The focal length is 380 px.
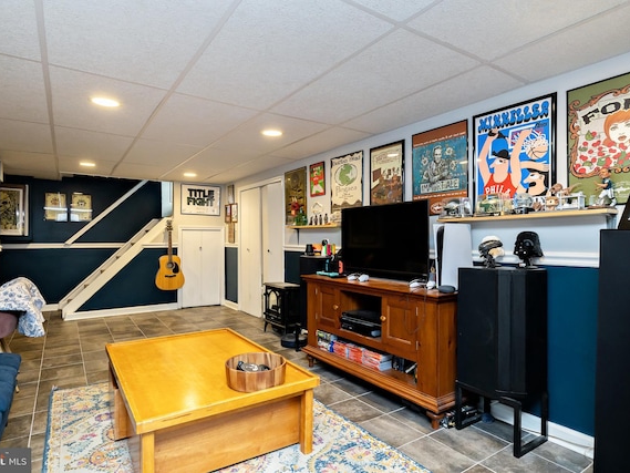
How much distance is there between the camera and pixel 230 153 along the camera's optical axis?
4.44 meters

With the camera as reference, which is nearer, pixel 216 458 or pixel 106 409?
pixel 216 458

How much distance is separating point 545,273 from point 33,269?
7.29 m

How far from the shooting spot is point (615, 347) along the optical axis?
173cm

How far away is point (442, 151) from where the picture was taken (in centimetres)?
306

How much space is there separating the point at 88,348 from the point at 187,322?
4.84 ft

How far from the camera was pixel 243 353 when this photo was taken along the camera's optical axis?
2.33 meters

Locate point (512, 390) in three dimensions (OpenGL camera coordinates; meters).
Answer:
(1.15, -0.90, -2.21)

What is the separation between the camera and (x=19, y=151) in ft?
14.0

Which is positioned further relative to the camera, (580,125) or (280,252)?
(280,252)

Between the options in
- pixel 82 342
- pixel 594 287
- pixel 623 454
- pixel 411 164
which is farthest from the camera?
pixel 82 342

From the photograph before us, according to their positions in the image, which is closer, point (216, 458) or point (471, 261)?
point (216, 458)

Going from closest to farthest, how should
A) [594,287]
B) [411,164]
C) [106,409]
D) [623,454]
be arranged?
[623,454]
[594,287]
[106,409]
[411,164]

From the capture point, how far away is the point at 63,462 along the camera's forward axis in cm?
204

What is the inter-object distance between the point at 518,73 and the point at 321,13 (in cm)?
138

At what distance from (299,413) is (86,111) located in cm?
272

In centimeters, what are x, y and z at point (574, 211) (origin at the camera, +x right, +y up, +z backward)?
(144, 14, -212)

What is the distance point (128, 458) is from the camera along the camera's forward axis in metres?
2.10

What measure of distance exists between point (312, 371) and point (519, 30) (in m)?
2.96

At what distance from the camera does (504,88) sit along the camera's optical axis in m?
2.55

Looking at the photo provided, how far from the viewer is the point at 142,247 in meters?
6.34

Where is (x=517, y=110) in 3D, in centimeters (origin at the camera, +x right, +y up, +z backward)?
(138, 86, -258)

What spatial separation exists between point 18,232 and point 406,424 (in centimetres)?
675
